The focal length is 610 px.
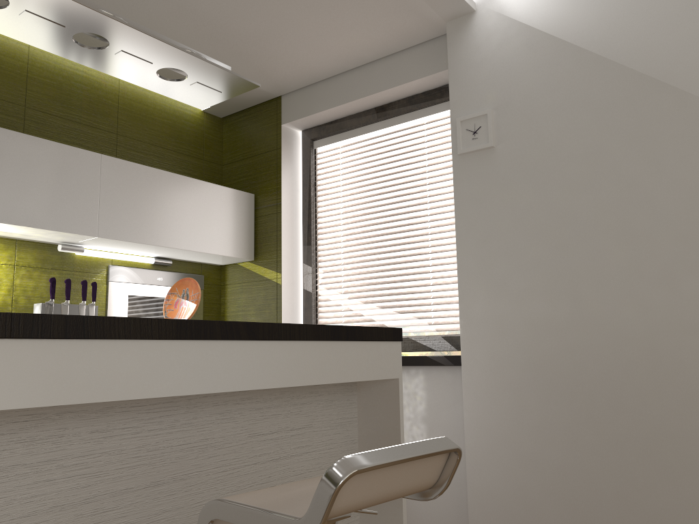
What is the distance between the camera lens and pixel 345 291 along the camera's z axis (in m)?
3.64

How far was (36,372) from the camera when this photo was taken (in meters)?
1.27

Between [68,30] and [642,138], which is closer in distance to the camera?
[68,30]

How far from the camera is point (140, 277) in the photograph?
3543 mm

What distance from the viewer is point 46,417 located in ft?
4.85

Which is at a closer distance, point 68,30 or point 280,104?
point 68,30

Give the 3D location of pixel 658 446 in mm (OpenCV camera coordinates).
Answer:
(1150, 688, 2255)

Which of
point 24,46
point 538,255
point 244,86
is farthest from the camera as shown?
point 24,46

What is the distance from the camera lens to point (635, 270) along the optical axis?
7.77 ft

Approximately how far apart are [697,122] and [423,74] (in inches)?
54.8

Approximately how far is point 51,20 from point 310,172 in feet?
7.32

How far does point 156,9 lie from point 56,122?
2.89ft

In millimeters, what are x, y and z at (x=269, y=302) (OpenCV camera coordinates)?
(-495, 251, 3738)

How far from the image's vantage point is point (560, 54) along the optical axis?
104 inches

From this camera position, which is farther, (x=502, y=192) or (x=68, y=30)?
(x=502, y=192)

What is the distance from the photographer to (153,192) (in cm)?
330

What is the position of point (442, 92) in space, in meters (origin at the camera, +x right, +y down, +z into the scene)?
(0.51, -0.93, 3.31)

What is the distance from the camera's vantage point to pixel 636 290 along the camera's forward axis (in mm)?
2357

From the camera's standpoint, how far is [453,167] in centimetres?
292

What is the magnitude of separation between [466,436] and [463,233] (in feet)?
3.04

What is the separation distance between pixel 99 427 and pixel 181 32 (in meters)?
2.20

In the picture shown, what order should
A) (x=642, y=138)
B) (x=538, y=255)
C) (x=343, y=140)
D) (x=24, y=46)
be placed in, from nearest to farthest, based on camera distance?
(x=642, y=138), (x=538, y=255), (x=24, y=46), (x=343, y=140)

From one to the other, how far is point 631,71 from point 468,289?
1.13 metres
